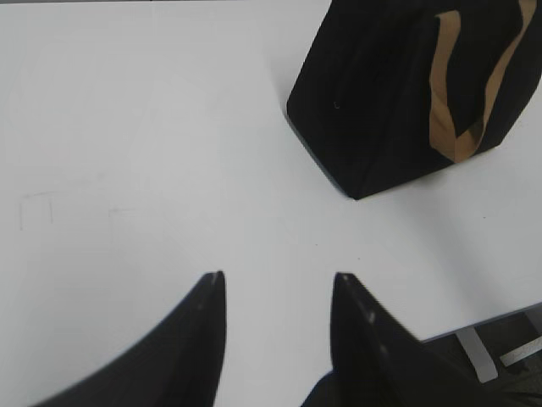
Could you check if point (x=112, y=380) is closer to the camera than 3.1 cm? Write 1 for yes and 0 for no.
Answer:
0
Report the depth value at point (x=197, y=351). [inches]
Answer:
3 in
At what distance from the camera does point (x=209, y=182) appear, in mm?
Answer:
408 mm
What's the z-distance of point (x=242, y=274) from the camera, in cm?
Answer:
36 cm
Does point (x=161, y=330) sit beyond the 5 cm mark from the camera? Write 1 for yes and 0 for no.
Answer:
1
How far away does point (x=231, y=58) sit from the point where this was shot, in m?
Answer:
0.55 m
